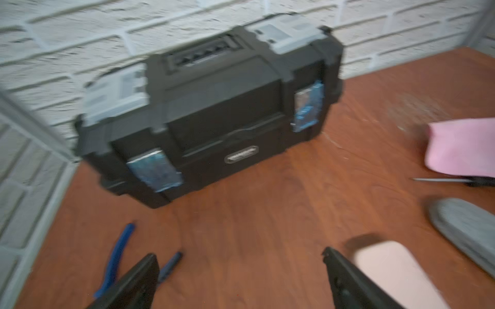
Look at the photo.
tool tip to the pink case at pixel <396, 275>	245 millimetres.
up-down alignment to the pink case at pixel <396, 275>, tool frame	Down 137 millimetres.
